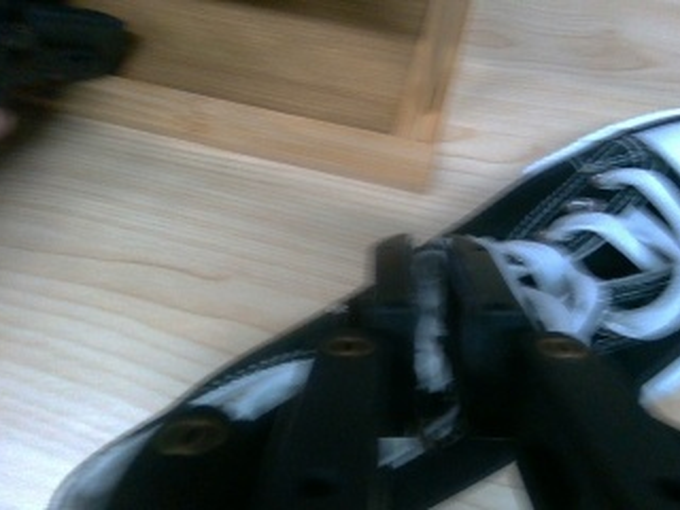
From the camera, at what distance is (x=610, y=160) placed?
15.2cm

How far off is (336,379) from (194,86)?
0.664 feet

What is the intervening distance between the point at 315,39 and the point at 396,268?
17.7 centimetres

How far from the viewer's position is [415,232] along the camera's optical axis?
0.197 metres

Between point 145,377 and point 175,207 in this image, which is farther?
point 175,207

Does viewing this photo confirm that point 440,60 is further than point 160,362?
Yes

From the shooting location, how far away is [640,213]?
0.139 m

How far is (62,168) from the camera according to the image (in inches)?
8.80

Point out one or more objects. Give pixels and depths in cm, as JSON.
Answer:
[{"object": "sneaker", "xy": [613, 256], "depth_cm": 12.9}]

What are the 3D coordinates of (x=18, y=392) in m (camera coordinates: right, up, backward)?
(-0.125, -0.054, -0.192)

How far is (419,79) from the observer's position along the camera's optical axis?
21.1 cm

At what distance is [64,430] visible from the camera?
186mm

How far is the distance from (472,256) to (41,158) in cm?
21.6

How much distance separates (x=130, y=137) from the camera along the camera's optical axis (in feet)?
0.741

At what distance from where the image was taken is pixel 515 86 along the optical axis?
216 millimetres

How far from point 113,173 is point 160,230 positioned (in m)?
0.038

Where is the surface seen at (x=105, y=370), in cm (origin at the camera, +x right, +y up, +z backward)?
(-9.2, -4.6, -19.1)
